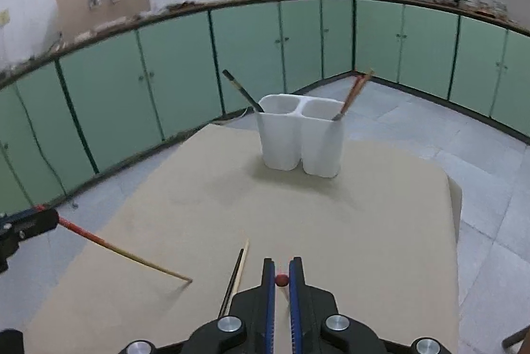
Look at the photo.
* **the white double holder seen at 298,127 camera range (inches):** 18.6
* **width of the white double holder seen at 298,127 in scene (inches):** 5.7
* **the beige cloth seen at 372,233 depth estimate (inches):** 16.5
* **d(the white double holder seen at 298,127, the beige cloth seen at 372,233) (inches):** 8.1
